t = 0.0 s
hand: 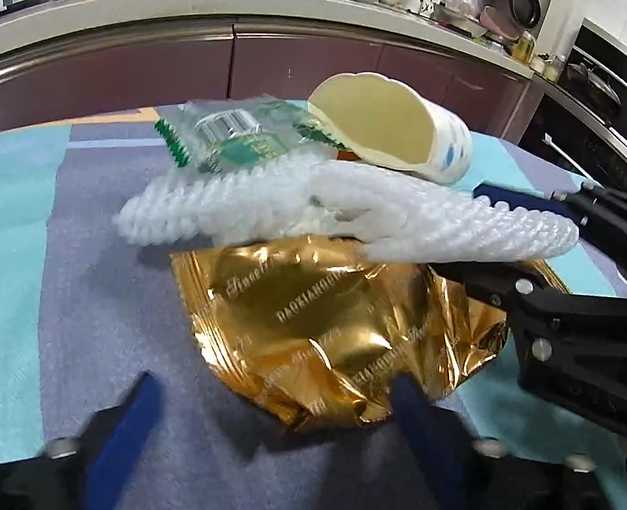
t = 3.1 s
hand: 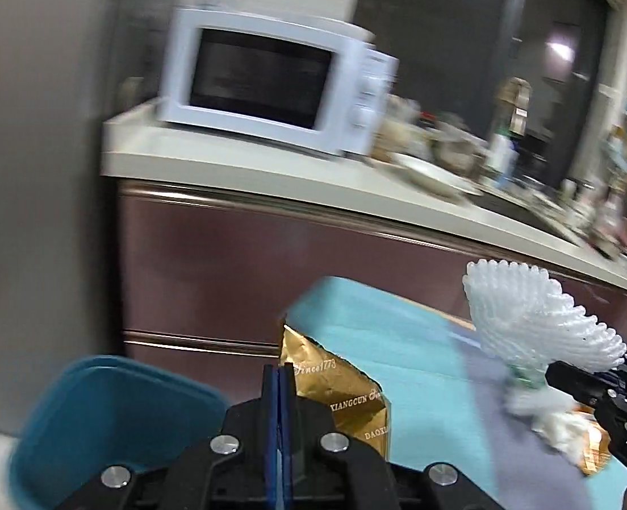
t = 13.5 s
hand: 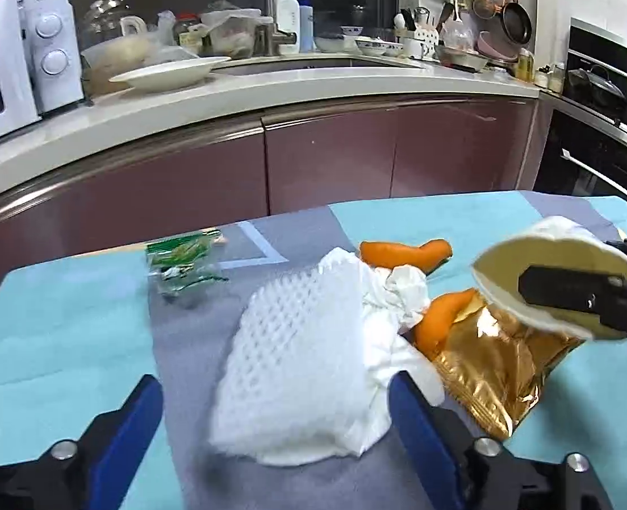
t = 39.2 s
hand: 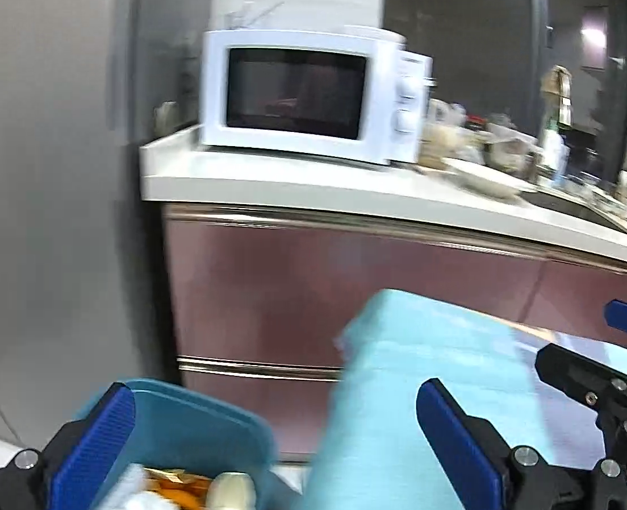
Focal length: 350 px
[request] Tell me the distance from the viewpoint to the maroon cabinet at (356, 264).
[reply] About 57.3cm
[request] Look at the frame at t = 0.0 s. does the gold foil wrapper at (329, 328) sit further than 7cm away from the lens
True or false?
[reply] True
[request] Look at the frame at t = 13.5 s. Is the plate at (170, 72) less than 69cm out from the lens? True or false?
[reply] True
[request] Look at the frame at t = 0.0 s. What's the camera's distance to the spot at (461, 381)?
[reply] About 13.3cm
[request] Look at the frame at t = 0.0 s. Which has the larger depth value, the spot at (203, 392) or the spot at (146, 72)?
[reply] The spot at (146, 72)
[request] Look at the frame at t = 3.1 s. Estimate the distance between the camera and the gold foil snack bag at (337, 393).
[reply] About 12.5cm
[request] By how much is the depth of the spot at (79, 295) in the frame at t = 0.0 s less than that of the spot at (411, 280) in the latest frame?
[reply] 46.9cm
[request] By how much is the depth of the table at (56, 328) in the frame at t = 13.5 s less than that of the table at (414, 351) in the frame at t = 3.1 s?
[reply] 17.8cm
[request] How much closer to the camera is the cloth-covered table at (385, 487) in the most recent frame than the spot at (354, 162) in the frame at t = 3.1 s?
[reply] 57.5cm
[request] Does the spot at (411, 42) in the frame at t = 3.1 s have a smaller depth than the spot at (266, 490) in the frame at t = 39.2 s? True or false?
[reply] False
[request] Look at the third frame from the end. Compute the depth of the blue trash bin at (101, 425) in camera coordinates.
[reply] About 32.2cm
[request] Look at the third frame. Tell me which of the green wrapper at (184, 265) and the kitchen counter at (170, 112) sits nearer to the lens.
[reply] The green wrapper
